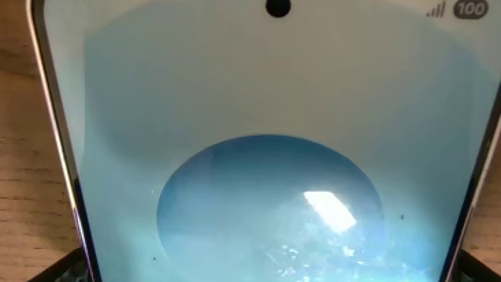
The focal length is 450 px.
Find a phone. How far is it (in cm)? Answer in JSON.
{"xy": [279, 91], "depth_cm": 6.6}
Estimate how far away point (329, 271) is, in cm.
8.2
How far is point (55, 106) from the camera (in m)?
0.070
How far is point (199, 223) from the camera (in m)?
0.078
